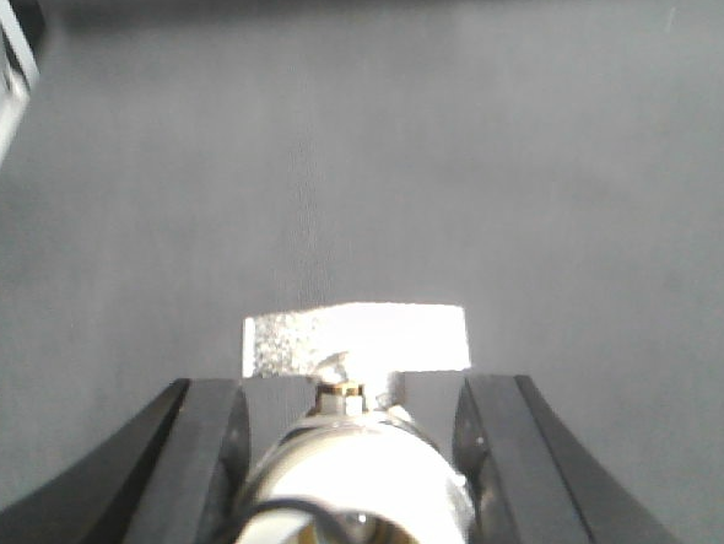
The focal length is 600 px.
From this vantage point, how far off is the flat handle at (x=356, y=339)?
approximately 12.7 cm
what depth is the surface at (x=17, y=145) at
approximately 66.0 cm
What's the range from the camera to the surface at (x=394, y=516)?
approximately 9.3 cm
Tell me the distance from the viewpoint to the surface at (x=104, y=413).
approximately 45.1 cm
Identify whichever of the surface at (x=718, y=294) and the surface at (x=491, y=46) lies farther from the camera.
the surface at (x=491, y=46)
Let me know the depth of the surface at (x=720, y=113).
approximately 67.6 cm
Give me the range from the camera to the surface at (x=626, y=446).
approximately 43.4 cm
